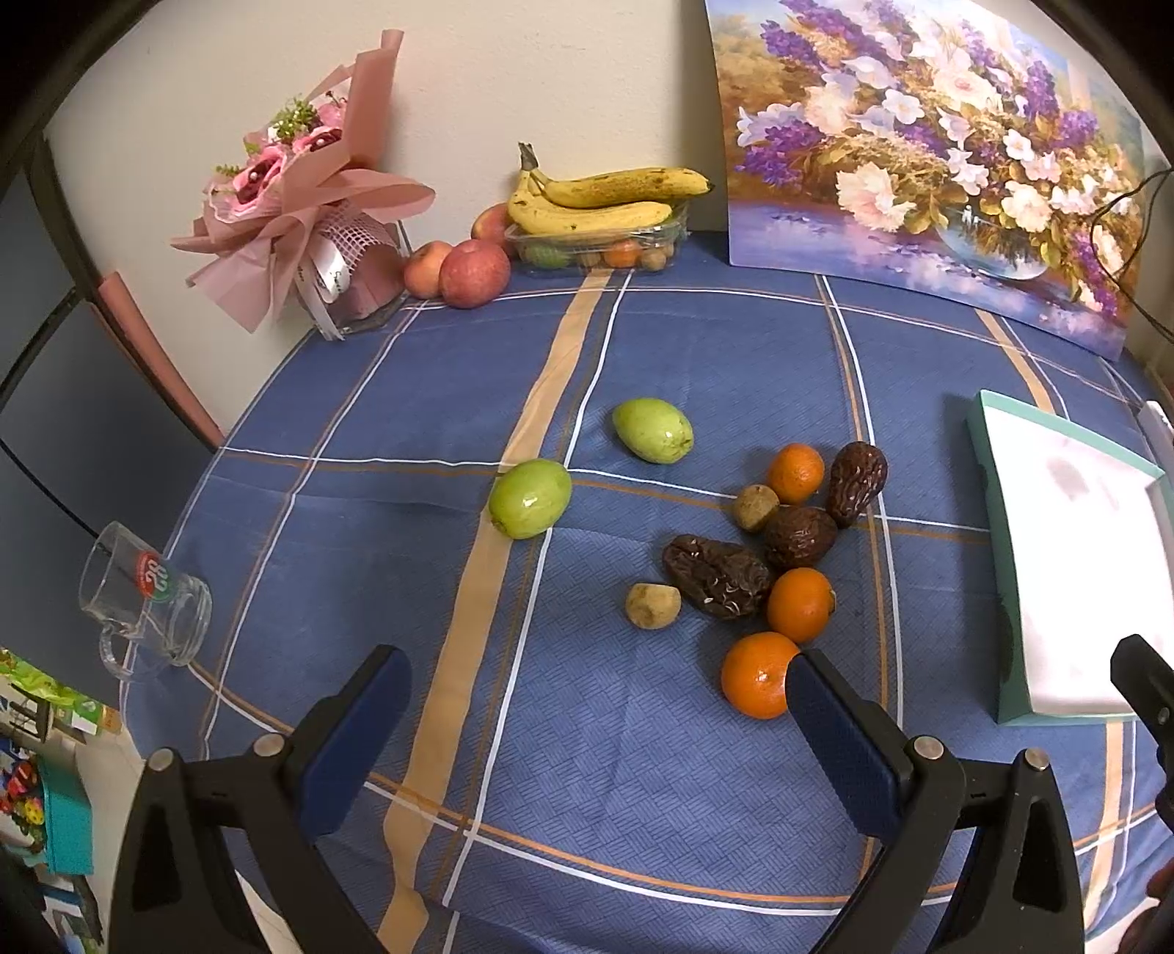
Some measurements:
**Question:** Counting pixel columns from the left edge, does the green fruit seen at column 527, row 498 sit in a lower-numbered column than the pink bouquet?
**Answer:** no

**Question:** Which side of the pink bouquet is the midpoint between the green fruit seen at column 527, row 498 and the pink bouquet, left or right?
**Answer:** right

